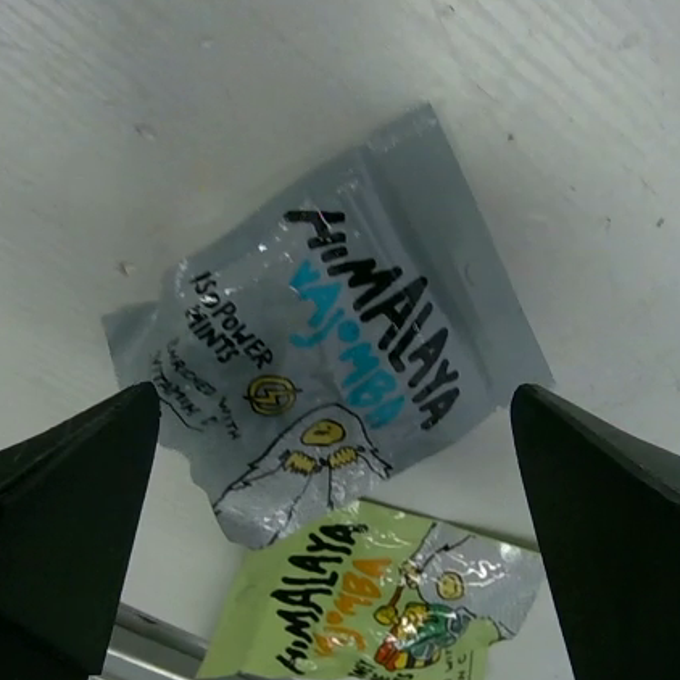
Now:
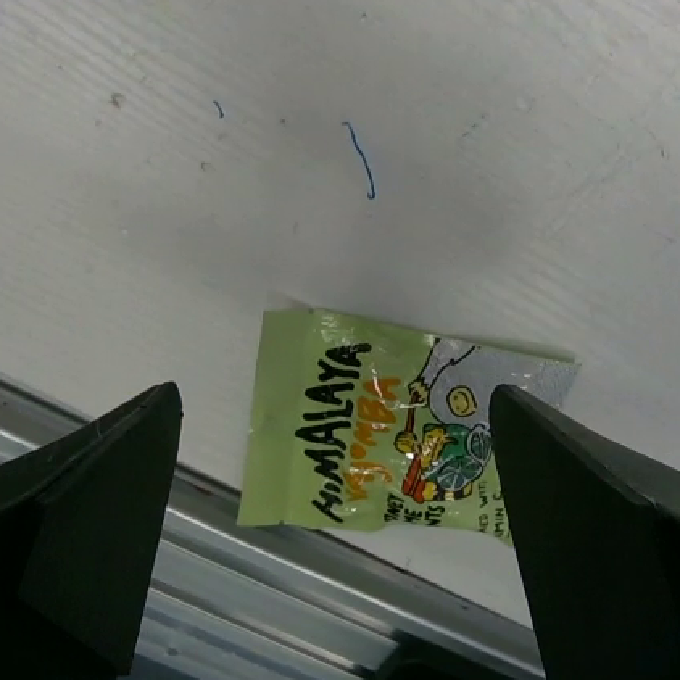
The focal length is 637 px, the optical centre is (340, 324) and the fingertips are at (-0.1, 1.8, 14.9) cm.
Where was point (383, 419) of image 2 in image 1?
[367, 594]
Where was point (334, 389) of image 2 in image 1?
[321, 560]
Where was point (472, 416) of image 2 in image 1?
[458, 600]
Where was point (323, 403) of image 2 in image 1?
[306, 571]
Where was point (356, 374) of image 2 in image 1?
[348, 551]
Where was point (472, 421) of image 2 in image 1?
[457, 604]
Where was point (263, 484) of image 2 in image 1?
[229, 638]
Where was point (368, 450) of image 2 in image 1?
[345, 618]
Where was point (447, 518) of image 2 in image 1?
out of view
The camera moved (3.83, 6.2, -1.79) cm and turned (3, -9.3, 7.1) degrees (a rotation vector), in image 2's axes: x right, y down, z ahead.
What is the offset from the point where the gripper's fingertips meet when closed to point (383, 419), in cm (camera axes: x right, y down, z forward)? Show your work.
Same point in image 1: (367, 594)
Lens distortion: small
With the camera's turn undone = (367, 594) rotated by (-3, 9.3, -7.1) degrees = (511, 629)
Parallax in y = 629 − 419 = 210 px
Pixels from centre = 629 − 324 = 305 px
Depth = (focal length × move down − pixels from centre × move ahead) / parallax = (637 × 6.2 − 305 × (-1.79)) / 210 = (3949.4 − (-545.95)) / 210 = 4495.35 / 210 = 21.4 cm
Right of the camera = (x − centre x) × depth / focal length = (383 − 340) × 21.4 / 637 = 1.4 cm
Down from the camera = (y − centre y) × depth / focal length = (419 − 324) × 21.4 / 637 = 3.2 cm
From the fingertips = (right, down, depth) − fingertips = (1.4, 3.2, 21.4) − (-0.1, 1.8, 14.9) = (1.5, 1.4, 6.5) cm
Between the fingers? no
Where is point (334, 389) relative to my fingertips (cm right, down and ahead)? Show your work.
Same point in image 1: (321, 560)
Lens distortion: small
With the camera's turn undone = (321, 560) rotated by (-3, 9.3, -7.1) degrees = (458, 596)
Parallax in y = 596 − 389 = 207 px
Pixels from centre = 596 − 324 = 272 px
Depth = (focal length × move down − pixels from centre × move ahead) / parallax = (637 × 6.2 − 272 × (-1.79)) / 207 = (3949.4 − (-486.88)) / 207 = 4436.28 / 207 = 21.4 cm
Right of the camera = (x − centre x) × depth / focal length = (334 − 340) × 21.4 / 637 = -0.2 cm
Down from the camera = (y − centre y) × depth / focal length = (389 − 324) × 21.4 / 637 = 2.2 cm
From the fingertips = (right, down, depth) − fingertips = (-0.2, 2.2, 21.4) − (-0.1, 1.8, 14.9) = (-0.1, 0.4, 6.5) cm
Between the fingers? no
